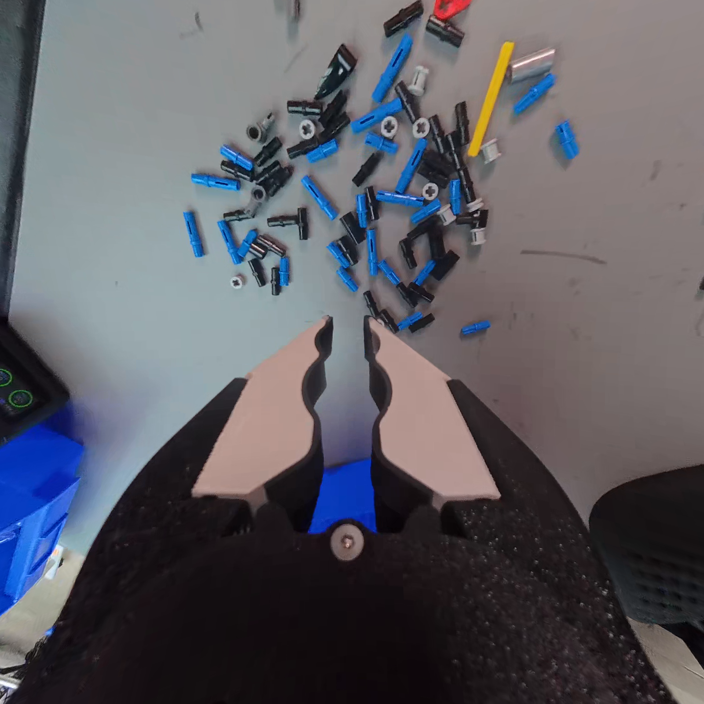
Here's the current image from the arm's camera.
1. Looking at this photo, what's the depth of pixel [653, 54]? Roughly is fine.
0.12 m.
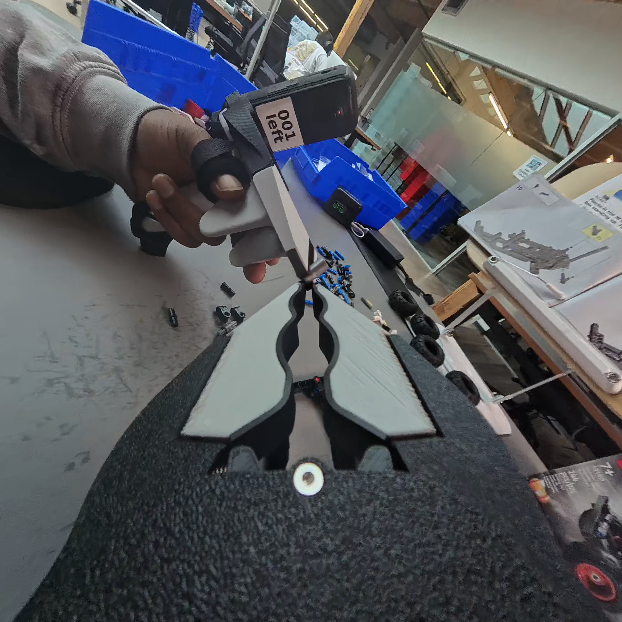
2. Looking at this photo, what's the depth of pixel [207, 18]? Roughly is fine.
2.20 m.
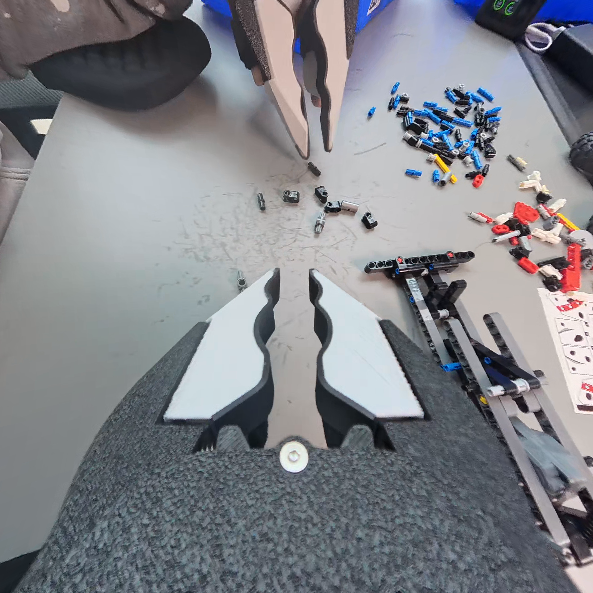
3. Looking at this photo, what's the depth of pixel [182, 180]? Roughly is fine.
0.23 m.
